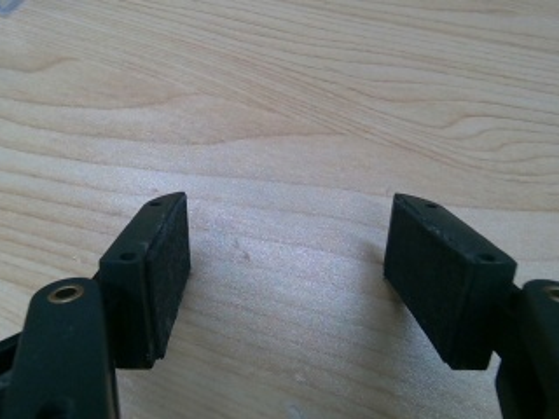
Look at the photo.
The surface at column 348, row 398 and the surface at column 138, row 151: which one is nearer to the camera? The surface at column 348, row 398.
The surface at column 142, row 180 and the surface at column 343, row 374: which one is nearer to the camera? The surface at column 343, row 374.
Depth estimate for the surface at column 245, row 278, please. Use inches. 4.1 inches.
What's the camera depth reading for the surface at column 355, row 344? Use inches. 3.9 inches.
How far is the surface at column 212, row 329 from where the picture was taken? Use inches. 3.8 inches.
